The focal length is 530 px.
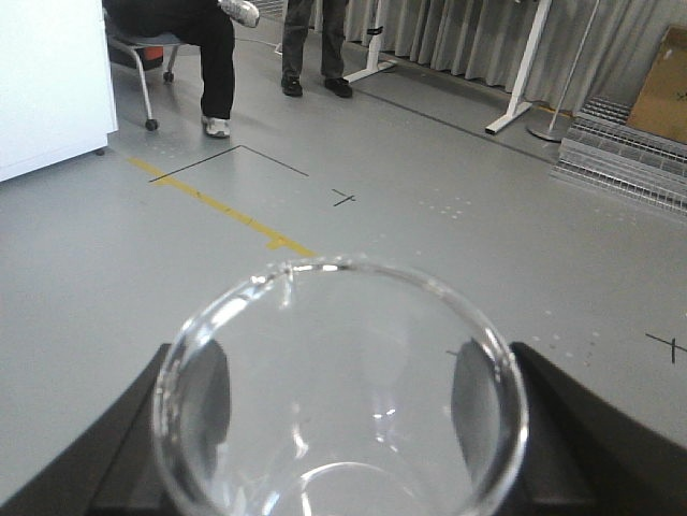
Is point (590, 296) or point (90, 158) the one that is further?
point (90, 158)

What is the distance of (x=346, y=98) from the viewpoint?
10.986 ft

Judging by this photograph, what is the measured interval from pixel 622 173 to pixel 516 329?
4.895ft

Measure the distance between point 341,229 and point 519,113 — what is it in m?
1.91

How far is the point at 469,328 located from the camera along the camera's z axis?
11.8cm

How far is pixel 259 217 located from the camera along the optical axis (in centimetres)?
211.5

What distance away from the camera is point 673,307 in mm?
1977

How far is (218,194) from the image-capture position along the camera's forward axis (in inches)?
87.38

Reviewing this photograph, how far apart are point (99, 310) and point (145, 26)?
1.40 m

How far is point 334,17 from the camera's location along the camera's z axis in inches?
123.19

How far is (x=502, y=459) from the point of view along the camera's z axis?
0.10 metres

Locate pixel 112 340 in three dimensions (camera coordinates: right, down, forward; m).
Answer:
(-0.648, 0.283, 1.509)

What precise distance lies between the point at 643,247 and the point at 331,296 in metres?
2.52

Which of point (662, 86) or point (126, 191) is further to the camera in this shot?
point (662, 86)

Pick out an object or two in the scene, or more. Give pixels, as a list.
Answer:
- beaker (340, 387)

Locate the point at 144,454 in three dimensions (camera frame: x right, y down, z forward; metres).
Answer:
(-0.033, 0.036, 0.090)

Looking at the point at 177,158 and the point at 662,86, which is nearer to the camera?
the point at 177,158

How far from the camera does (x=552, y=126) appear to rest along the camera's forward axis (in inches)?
128.83
